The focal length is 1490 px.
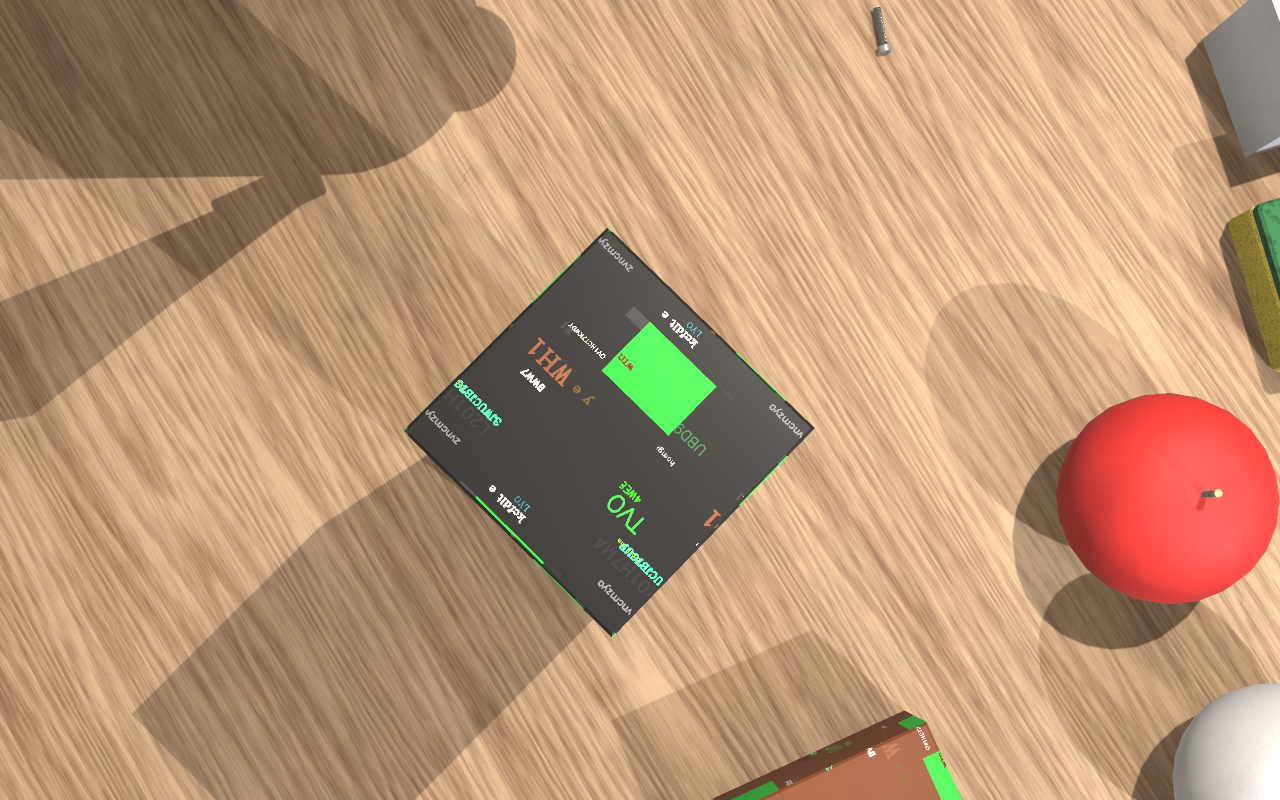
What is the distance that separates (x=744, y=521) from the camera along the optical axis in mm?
525

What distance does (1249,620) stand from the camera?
527 mm

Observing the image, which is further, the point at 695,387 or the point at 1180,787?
the point at 1180,787

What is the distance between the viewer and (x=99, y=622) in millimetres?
514

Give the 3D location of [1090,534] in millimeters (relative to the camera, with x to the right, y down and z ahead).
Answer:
(146, 44, 482)

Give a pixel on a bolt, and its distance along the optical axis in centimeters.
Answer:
(881, 32), 54.1 centimeters

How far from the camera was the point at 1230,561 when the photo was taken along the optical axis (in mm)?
471

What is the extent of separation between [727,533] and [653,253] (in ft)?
0.339

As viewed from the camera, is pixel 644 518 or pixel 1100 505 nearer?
pixel 644 518

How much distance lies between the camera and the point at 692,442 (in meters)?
0.344

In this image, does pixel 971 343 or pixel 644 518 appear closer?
pixel 644 518

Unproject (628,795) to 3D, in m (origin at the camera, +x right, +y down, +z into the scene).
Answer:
(-0.004, 0.137, 0.514)

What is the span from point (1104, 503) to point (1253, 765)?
0.092 meters

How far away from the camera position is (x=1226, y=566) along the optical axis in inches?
18.56

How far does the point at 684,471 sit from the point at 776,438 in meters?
0.023

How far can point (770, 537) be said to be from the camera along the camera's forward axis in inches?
20.64

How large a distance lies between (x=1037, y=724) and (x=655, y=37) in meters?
0.281

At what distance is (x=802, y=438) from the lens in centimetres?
34.5
